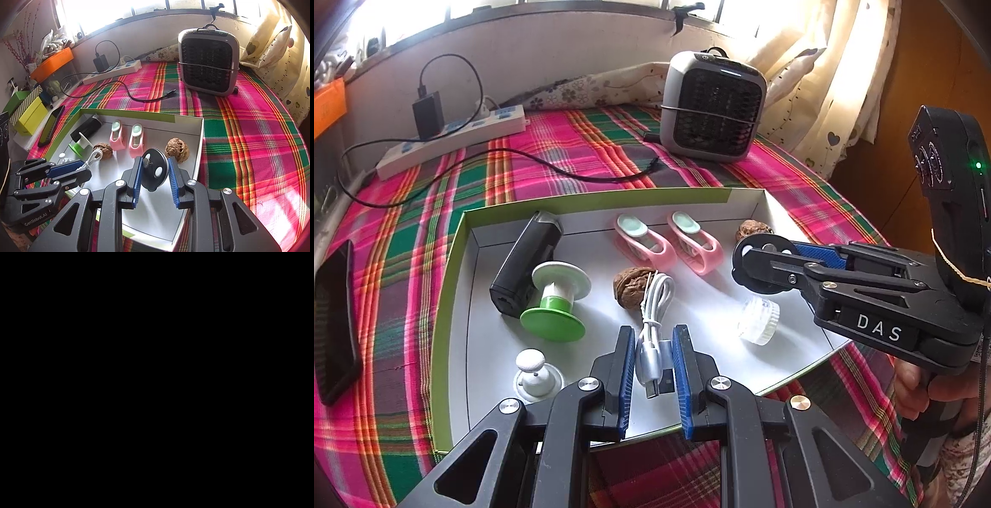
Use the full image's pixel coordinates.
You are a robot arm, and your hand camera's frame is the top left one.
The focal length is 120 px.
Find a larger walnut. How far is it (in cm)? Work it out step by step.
Pixel: (177, 150)
Edges: (166, 144), (189, 156)
Size in the image = √((189 − 166)² + (156 − 144)²) = 26 px
Actual size ≈ 2.9 cm
Distance from the camera = focal length × actual size / size in the image = 120 × 2.9 / 26 = 13.4 cm
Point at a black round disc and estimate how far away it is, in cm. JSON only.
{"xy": [154, 169], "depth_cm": 10.9}
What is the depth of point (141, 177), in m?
0.10
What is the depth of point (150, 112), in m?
0.16
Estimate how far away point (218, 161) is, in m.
0.13
